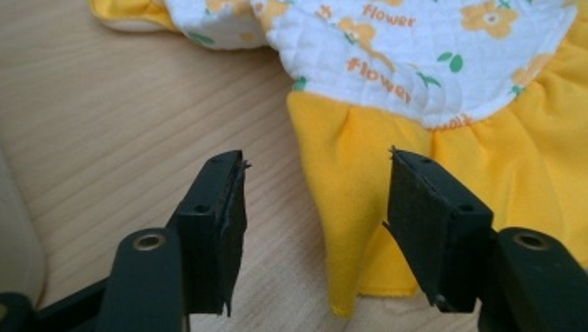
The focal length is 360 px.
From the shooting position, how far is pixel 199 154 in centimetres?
17.1

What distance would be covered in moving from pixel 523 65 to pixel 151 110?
0.192 metres

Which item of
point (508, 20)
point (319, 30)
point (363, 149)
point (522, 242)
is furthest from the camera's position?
point (508, 20)

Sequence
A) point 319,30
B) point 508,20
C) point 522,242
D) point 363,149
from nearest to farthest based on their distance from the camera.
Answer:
point 522,242 < point 363,149 < point 319,30 < point 508,20

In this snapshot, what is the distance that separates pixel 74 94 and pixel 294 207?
0.137 metres

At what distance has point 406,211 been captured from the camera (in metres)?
0.092

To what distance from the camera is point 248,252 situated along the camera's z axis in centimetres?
14.7

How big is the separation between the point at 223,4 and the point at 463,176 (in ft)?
0.518

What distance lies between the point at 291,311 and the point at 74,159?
12.3 centimetres

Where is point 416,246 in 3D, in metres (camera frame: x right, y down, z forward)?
(0.029, 0.019, 0.087)

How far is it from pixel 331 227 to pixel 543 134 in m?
0.120

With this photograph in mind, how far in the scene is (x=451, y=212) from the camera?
7.2 cm

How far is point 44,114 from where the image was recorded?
0.184m

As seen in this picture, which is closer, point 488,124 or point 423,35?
point 488,124

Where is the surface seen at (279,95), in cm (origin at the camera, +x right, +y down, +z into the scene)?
(-0.8, -3.7, 19.3)

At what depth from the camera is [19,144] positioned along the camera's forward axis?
17.3cm

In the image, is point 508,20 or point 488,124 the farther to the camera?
point 508,20

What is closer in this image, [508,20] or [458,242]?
[458,242]

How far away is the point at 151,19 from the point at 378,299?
198 mm

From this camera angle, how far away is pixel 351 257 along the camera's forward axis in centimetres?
10.9

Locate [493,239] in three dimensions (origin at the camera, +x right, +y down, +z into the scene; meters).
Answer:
(0.038, 0.014, 0.071)

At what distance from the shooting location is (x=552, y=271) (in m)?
0.060

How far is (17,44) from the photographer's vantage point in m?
0.213
